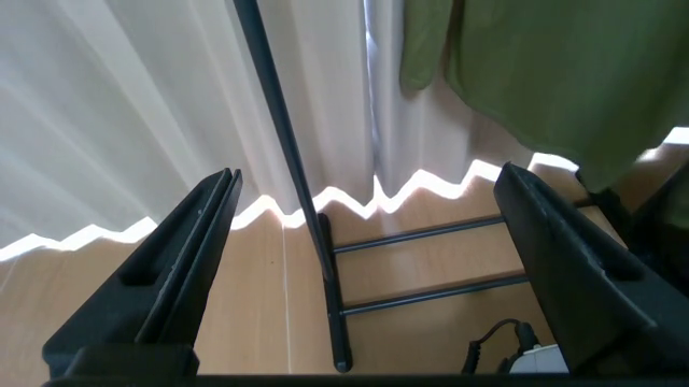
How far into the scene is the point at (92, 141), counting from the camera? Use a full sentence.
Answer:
The range from the camera to the point at (92, 141) is 28.0in.
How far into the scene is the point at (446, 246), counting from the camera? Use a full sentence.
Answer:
The range from the camera to the point at (446, 246) is 35.6in.
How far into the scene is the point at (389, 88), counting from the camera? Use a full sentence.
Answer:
The range from the camera to the point at (389, 88) is 27.5in.
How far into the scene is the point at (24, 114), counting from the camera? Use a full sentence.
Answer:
The range from the camera to the point at (24, 114) is 25.0in.
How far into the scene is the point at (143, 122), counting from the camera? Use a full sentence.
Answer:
The range from the camera to the point at (143, 122) is 28.4in.
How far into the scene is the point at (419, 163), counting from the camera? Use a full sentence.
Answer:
The range from the camera to the point at (419, 163) is 37.7in.
